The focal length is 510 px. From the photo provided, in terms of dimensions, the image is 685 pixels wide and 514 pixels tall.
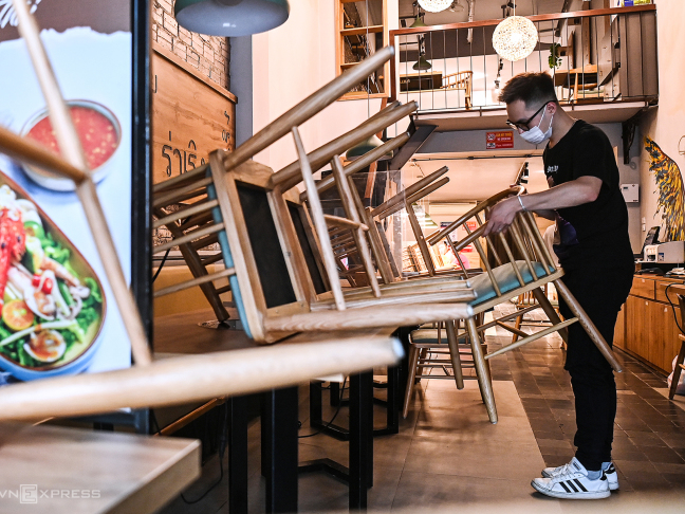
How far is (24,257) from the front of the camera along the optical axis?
746 mm

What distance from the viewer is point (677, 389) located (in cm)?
380

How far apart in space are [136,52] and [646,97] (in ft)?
23.6

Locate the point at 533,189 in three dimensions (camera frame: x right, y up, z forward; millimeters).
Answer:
(4874, 1714, 13047)

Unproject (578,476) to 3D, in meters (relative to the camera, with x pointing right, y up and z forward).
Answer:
(0.95, -0.88, 2.06)

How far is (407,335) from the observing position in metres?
3.56

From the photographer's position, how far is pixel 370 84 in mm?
8938

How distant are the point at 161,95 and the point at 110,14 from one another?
307 cm

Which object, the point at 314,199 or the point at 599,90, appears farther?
the point at 599,90

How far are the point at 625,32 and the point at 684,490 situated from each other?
6489 millimetres

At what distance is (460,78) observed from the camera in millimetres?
13602

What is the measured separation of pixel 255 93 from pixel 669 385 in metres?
4.40

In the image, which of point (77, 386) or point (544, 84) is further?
point (544, 84)

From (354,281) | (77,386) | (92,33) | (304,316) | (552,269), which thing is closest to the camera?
(77,386)

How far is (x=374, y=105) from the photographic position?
7859 mm

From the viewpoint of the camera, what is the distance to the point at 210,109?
4391 mm

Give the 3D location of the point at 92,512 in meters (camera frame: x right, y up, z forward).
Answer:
(-0.18, -0.19, 0.37)

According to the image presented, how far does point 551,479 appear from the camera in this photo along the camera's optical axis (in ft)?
6.89

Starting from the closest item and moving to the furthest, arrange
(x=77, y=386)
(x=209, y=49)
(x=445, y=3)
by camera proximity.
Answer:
(x=77, y=386) → (x=209, y=49) → (x=445, y=3)

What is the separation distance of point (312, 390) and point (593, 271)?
160 cm

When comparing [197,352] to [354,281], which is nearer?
[197,352]

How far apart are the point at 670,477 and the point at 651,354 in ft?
9.26

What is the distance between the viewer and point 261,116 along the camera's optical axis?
16.6ft
